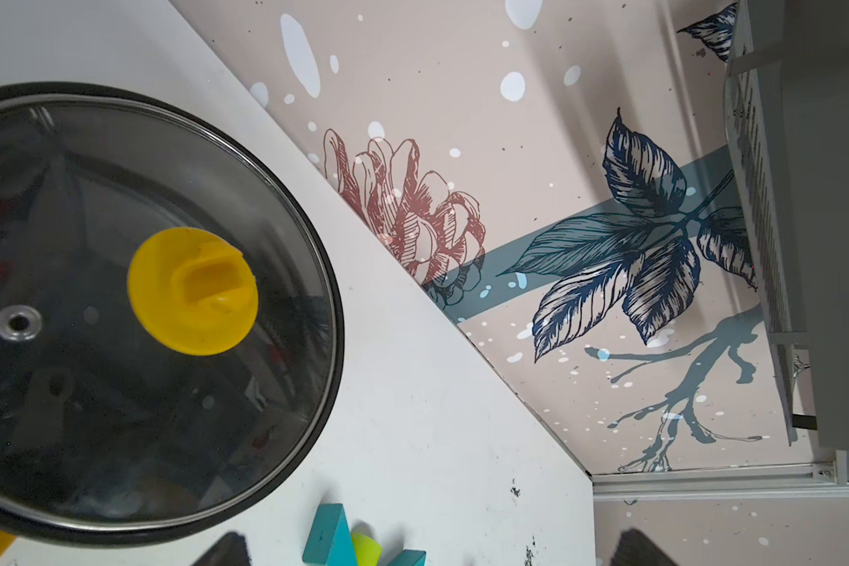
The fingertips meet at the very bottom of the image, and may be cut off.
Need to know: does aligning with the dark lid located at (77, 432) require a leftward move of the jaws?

yep

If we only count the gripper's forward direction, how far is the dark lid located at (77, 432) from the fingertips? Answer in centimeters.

4.0cm

